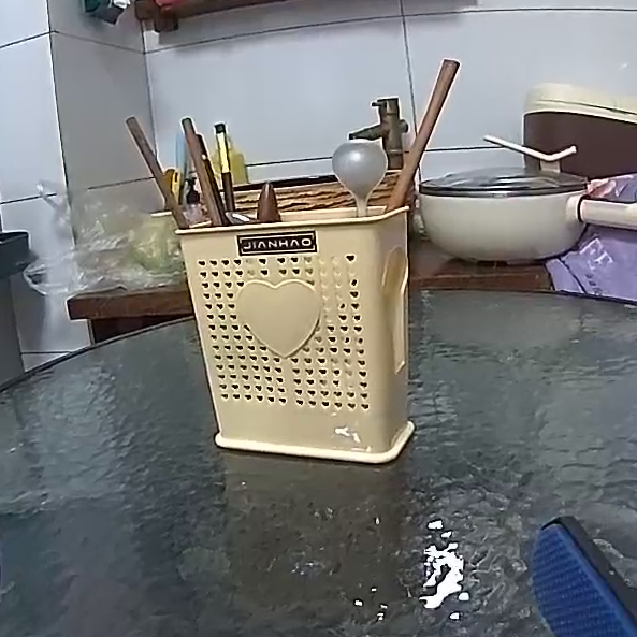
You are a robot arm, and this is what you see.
Input: Exceeds 30 cm in width: the pale slatted holder? Yes or no?
Output: No.
Input: Looking at this photo, is the pot at (480, 217) or the metal spoon at (361, 159) farther from where the picture was taken?
Output: pot
